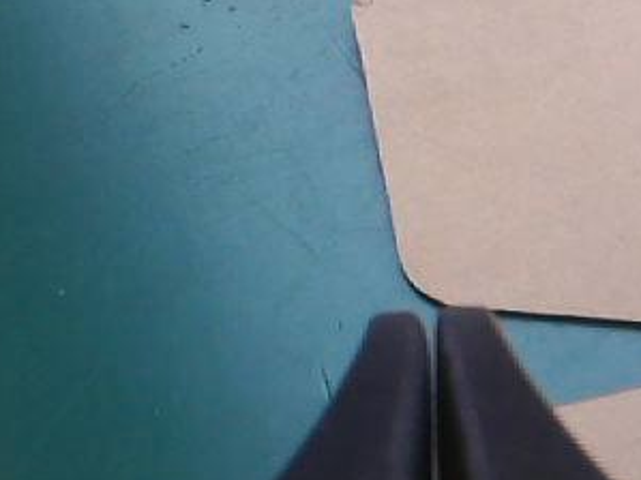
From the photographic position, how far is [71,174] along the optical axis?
11.04 inches

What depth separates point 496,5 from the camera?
302mm

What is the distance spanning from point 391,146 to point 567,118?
0.05 metres

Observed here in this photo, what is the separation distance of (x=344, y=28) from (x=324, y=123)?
0.108 ft

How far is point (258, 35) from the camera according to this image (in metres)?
0.30

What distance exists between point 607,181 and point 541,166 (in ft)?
0.06

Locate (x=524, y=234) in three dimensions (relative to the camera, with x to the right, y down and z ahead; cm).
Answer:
(5.0, -0.1, 26.1)

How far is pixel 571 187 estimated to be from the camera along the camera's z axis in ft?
0.88

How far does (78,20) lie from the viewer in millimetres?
306

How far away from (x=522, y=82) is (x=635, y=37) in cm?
3.7

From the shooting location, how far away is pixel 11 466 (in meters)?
0.24

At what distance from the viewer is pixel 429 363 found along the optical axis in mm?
104

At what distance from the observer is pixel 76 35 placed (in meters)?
0.30

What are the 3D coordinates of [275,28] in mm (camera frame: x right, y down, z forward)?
(-13, -60, 298)

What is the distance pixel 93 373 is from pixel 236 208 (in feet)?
0.17

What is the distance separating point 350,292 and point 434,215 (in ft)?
0.10

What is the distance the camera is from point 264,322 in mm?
253

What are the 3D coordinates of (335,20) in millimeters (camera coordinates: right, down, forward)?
(4, -62, 297)
